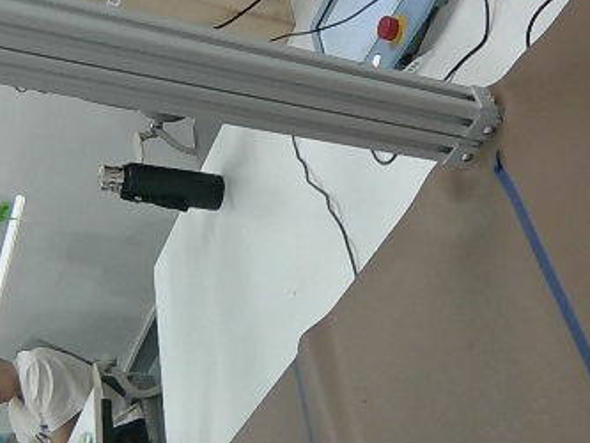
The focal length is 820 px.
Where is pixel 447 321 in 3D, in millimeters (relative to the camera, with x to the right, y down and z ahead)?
(127, 83, 688)

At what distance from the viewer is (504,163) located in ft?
2.09

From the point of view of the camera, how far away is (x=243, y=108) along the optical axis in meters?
0.58

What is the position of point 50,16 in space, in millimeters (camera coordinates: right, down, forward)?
(-149, -125, 497)

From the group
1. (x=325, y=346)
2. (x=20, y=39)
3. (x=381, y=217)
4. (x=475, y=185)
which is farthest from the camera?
(x=381, y=217)

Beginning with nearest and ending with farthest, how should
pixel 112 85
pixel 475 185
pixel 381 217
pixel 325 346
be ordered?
pixel 112 85 < pixel 475 185 < pixel 325 346 < pixel 381 217

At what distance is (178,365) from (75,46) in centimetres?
122.3

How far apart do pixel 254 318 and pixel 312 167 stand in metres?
0.29

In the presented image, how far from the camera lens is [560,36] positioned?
0.59m

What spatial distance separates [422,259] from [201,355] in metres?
0.90

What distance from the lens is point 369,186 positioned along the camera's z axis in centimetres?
104.5

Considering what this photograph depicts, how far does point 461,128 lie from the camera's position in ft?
2.10

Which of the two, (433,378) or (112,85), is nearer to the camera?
(112,85)

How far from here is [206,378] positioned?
1512 millimetres

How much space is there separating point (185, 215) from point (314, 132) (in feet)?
3.84

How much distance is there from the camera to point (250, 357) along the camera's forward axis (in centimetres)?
134.2

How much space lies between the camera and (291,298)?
1.23m

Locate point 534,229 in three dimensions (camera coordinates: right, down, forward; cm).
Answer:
(17.6, 0.6, 60.0)

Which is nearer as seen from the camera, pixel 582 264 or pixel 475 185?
pixel 582 264

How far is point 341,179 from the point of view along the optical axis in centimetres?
111.8

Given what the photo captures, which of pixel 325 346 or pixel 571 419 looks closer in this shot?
pixel 571 419

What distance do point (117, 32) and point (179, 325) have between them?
1225 millimetres

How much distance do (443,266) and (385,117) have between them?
15.7 cm
